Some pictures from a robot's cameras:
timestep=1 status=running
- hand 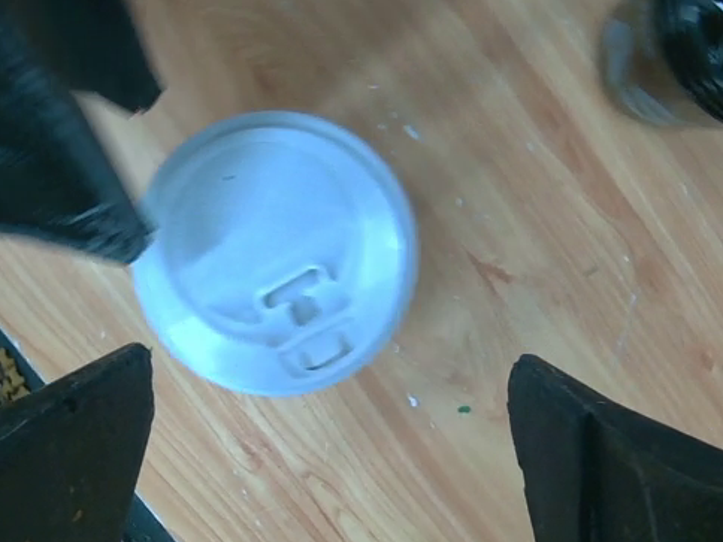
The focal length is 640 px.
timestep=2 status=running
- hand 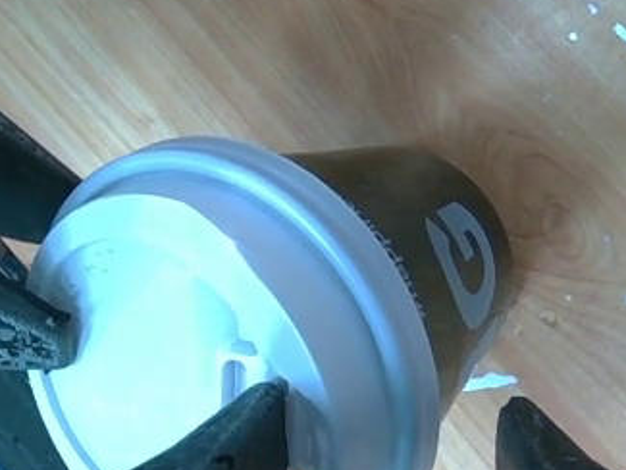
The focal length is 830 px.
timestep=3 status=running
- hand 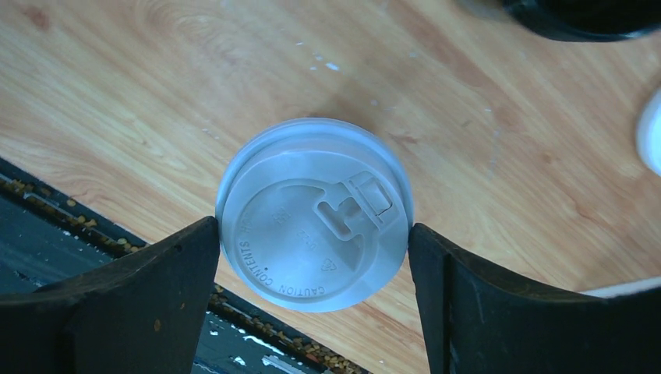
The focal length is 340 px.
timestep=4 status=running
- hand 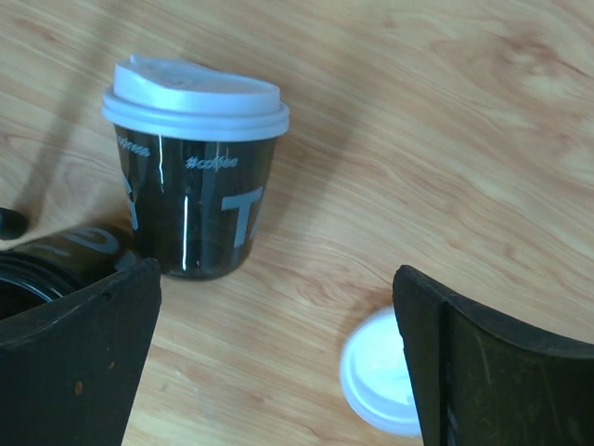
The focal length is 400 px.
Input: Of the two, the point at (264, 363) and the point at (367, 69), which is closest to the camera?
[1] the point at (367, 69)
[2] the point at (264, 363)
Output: [1]
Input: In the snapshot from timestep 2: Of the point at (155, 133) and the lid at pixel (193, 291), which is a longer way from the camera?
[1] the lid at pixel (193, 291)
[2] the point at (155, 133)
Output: [2]
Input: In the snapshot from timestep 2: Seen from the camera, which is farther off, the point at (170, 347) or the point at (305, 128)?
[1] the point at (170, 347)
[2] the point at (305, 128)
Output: [2]
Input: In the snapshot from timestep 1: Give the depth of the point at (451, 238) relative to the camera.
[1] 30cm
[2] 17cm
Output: [1]
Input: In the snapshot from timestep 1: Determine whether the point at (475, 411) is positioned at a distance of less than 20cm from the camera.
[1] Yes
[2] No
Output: [2]
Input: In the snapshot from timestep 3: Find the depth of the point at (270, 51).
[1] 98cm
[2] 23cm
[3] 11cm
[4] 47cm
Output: [2]
